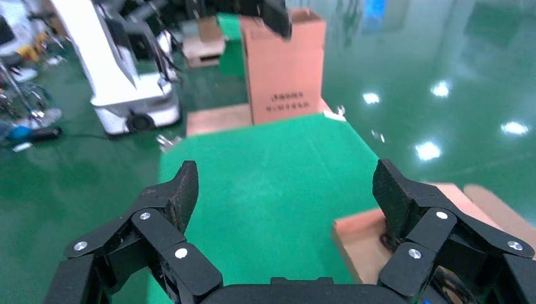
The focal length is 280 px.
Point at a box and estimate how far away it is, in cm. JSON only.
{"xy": [284, 63], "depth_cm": 140.7}
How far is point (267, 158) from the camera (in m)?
0.775
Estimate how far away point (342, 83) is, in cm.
228.5
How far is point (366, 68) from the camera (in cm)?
246.9
